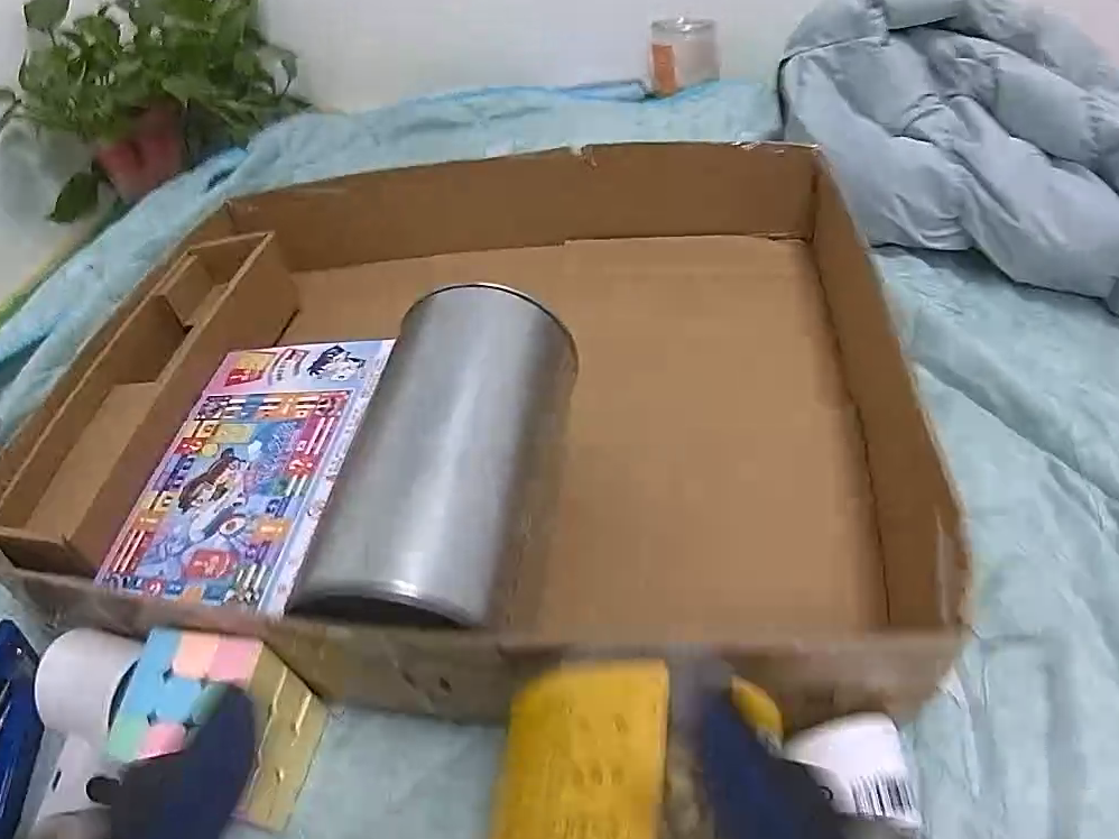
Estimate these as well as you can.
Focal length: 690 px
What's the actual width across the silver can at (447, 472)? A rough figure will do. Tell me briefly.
The silver can at (447, 472) is roughly 7 centimetres across.
